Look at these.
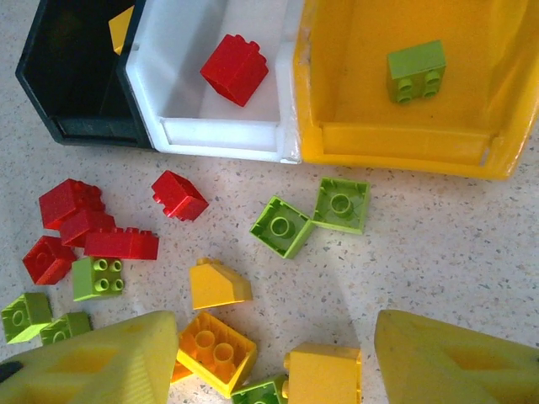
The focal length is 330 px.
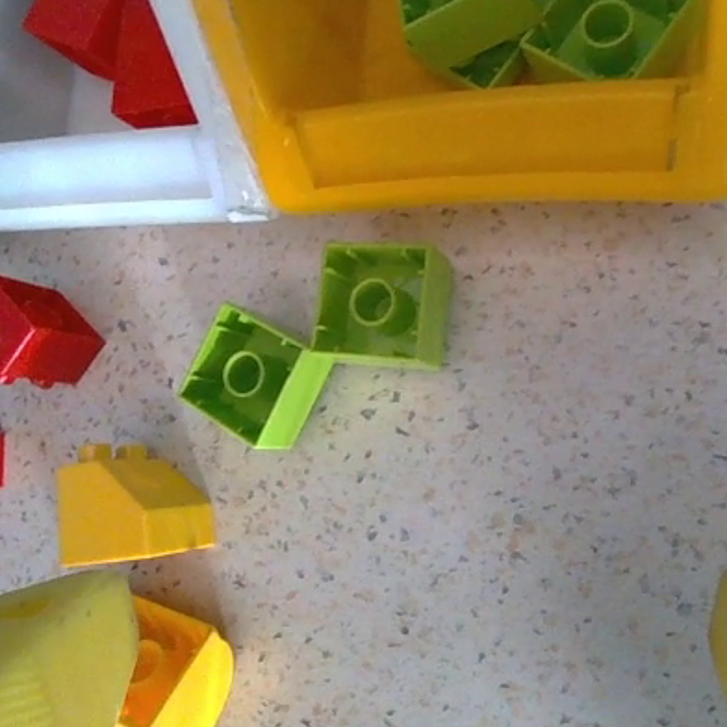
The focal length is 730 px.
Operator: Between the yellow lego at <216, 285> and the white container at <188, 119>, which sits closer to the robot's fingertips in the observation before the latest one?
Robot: the yellow lego
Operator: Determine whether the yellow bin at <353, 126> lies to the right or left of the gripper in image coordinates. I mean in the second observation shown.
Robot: left
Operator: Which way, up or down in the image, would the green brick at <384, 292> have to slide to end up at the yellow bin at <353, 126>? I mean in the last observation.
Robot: up
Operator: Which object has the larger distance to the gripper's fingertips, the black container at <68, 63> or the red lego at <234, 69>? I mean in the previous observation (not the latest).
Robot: the black container
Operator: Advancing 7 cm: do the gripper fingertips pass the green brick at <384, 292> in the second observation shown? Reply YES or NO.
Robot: NO
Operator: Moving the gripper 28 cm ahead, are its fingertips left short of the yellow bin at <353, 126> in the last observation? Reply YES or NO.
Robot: NO
